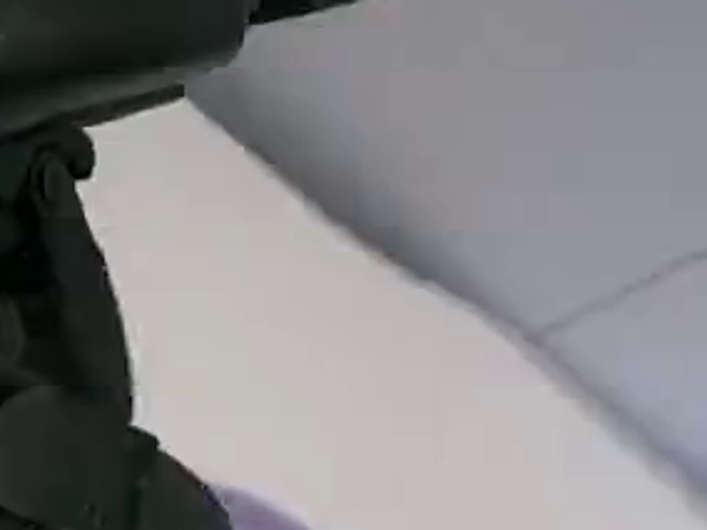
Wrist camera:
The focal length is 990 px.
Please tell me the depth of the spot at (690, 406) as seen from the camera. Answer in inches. 24
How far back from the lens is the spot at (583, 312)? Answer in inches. 22
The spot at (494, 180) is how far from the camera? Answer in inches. 21
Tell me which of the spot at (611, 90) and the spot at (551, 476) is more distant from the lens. spot at (551, 476)
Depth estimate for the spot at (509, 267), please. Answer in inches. 22
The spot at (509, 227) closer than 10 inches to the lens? Nope
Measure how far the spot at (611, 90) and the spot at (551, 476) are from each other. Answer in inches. 8
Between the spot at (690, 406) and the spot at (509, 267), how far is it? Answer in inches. 6
